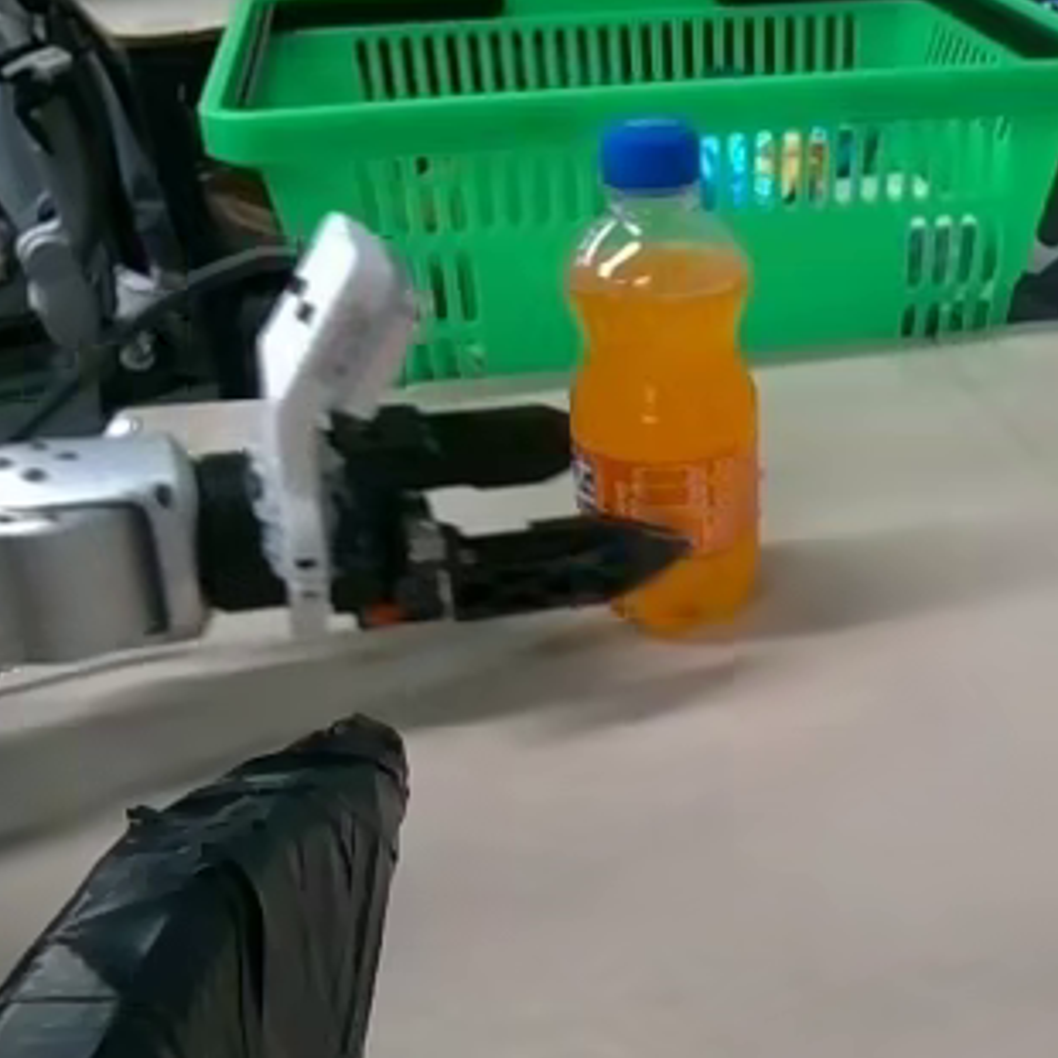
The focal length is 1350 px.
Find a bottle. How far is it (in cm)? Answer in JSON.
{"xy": [660, 271], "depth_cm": 38.6}
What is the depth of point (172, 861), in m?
0.074
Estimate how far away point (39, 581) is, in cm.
37.1
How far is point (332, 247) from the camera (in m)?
0.361
